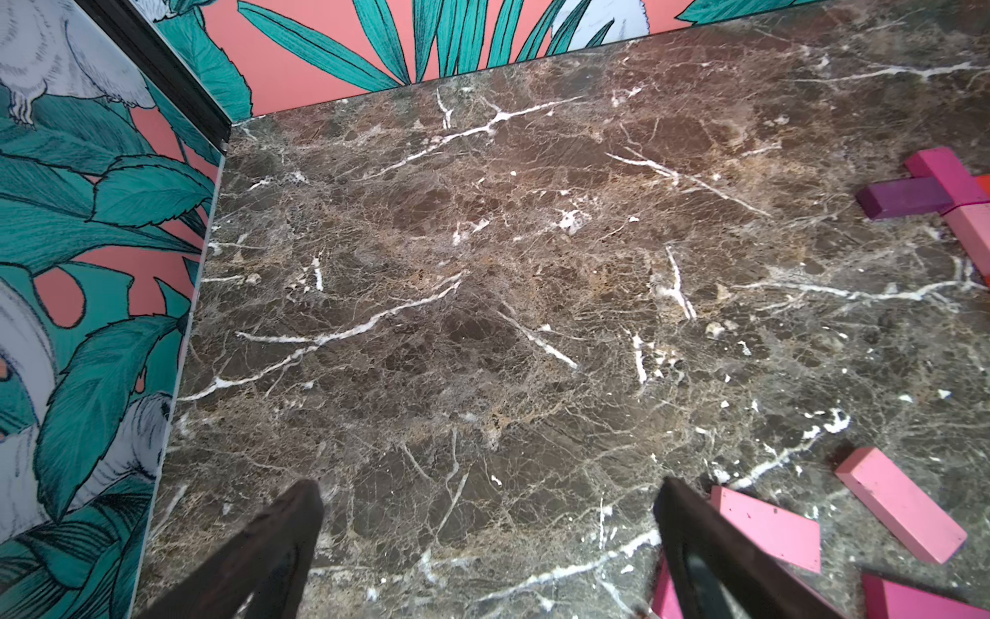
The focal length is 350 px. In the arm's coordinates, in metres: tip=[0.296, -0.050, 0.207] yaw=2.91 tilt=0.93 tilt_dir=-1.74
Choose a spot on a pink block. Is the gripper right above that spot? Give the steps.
Pink block: at (895, 600)
Where the gripper would land: (510, 487)
Error right in the picture ≈ 0.234 m
Error up in the picture ≈ -0.059 m
Picture right, in the arm's axes = (cos(yaw), sin(yaw)) = (cos(2.91), sin(2.91)) = (-0.973, 0.230)
Picture up, in the arm's axes = (-sin(yaw), cos(yaw)) = (-0.230, -0.973)
Move = error right × picture right + error up × picture up = 0.234 × (-0.973, 0.230) + (-0.059) × (-0.230, -0.973) = (-0.214, 0.111) m
Target = tip + move = (0.296, -0.050) + (-0.214, 0.111) = (0.082, 0.061) m
Distance to move = √((-0.214)² + 0.111²) = 0.241 m
Lined up (within 0.02 m)? 0.241 ≥ 0.02, so no
